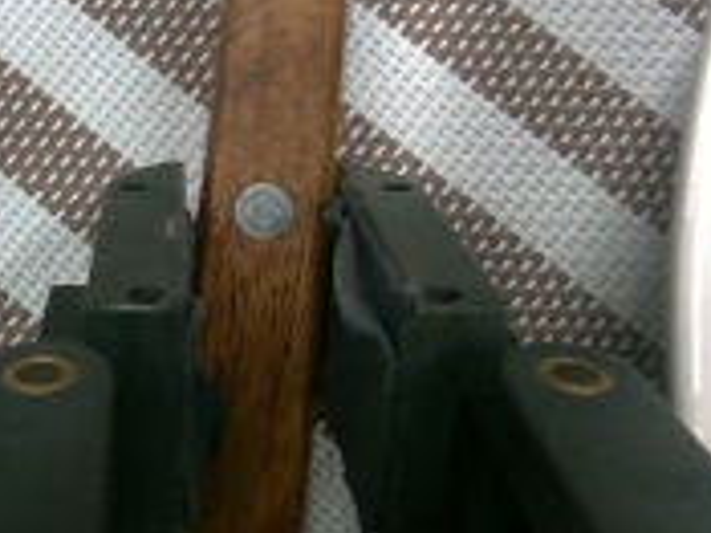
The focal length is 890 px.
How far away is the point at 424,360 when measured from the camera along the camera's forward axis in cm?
7.9

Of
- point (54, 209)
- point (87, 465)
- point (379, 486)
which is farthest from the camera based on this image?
point (54, 209)

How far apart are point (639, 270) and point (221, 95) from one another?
5.6 cm

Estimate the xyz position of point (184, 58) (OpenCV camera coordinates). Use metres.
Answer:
(-0.022, -0.027, 0.112)

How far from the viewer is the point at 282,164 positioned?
0.097 meters

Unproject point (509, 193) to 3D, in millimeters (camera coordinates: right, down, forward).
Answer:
(18, -9, 115)

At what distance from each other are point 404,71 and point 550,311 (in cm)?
3.5

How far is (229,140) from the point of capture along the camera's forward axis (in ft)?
0.315

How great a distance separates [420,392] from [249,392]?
0.074 feet

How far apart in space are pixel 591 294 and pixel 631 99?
25mm

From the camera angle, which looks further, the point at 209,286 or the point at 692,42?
the point at 692,42

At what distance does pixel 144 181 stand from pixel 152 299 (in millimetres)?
22

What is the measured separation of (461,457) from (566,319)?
3.7 cm

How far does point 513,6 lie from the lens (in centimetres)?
11.7

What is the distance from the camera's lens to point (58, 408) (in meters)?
0.066

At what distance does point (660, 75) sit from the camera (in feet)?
0.386

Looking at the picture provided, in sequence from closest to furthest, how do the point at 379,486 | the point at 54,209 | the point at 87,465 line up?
the point at 87,465
the point at 379,486
the point at 54,209

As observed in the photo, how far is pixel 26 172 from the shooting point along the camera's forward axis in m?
0.108

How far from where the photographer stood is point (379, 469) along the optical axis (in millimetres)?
83

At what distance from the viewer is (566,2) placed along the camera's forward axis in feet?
0.386

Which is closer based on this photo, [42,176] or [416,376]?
[416,376]

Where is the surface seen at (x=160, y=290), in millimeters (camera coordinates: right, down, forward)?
(-18, 2, 77)

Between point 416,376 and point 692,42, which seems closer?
point 416,376
